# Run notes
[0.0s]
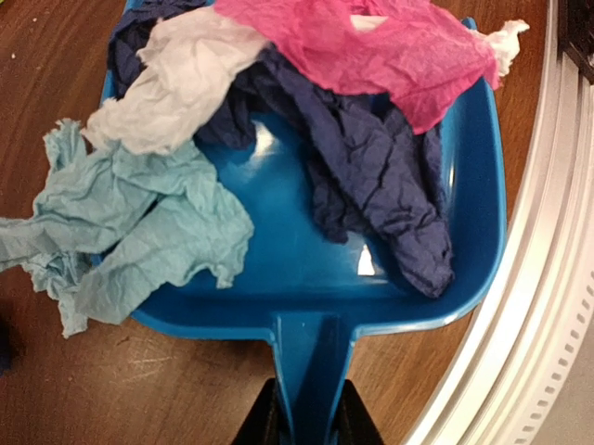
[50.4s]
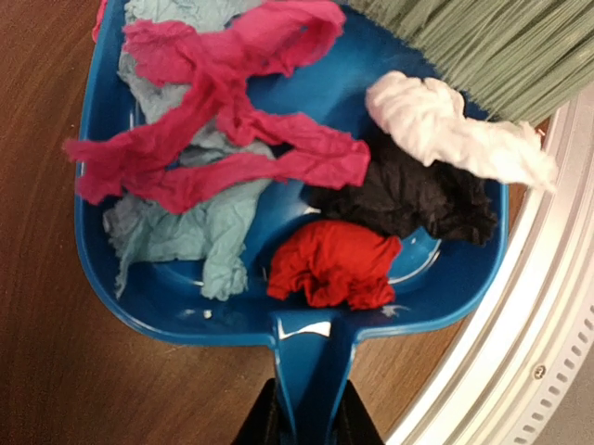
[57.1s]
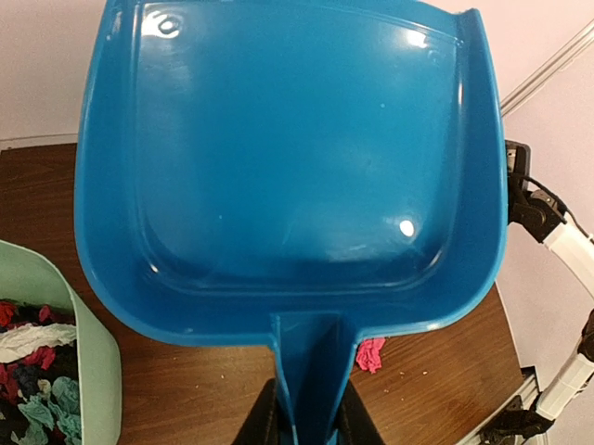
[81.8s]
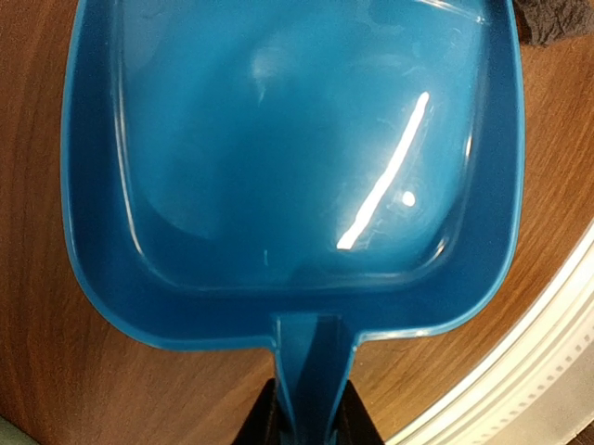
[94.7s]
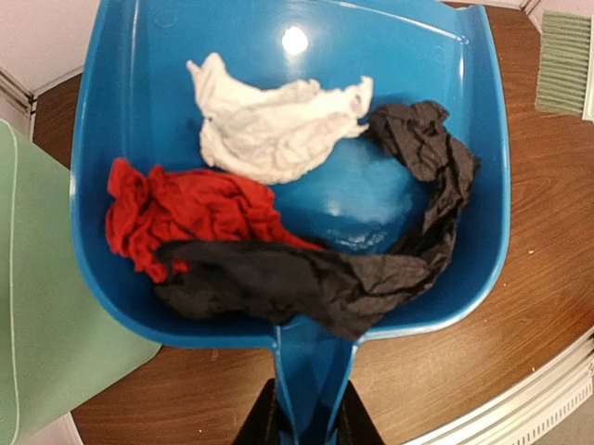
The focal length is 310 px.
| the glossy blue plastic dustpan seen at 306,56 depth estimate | 83 millimetres |
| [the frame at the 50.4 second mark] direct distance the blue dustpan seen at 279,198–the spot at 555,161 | 190 millimetres |
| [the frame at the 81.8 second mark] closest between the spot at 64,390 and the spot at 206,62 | the spot at 206,62 |
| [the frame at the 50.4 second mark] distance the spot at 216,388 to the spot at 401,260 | 118 millimetres |
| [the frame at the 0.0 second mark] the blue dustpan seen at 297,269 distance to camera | 93 millimetres |
